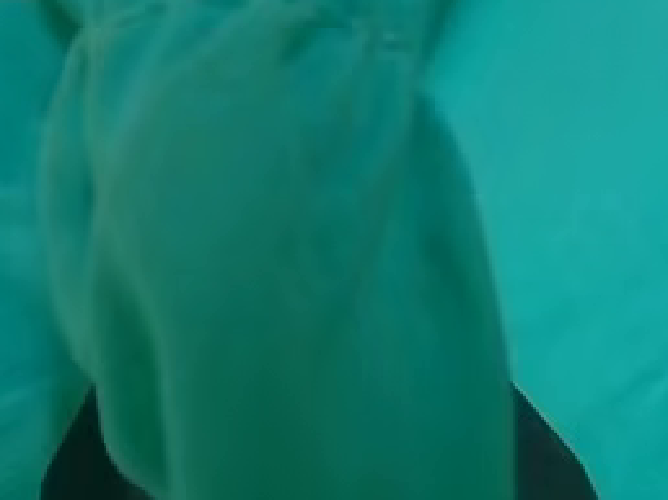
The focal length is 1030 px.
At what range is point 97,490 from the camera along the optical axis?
0.216 ft

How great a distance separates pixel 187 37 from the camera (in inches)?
2.61

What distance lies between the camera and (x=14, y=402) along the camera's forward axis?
94 millimetres

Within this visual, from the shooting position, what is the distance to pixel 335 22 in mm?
70

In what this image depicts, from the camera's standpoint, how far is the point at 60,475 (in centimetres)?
6.7

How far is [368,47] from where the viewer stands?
0.229 ft
